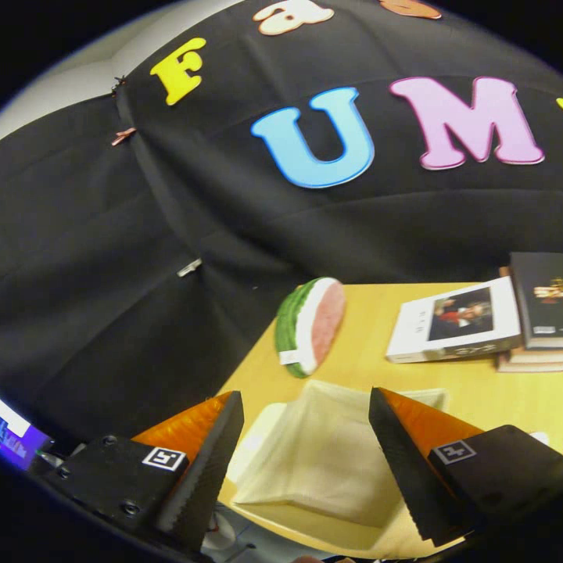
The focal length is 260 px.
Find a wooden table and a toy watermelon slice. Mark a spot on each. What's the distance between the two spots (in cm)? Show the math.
Wooden table: pixel (503, 391), depth ≈ 33.8 cm
Toy watermelon slice: pixel (311, 324), depth ≈ 58.8 cm
Gap in the image plane ≈ 38.0 cm
Depth gap = 58.8 - 33.8 = 25.0 cm
Straight-line distance = √(gap in the image plane² + depth gap²) = √(38.0² + 25.0²) = 45.5 cm
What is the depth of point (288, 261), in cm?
96.8
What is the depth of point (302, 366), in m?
0.562
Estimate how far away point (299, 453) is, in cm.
33.7
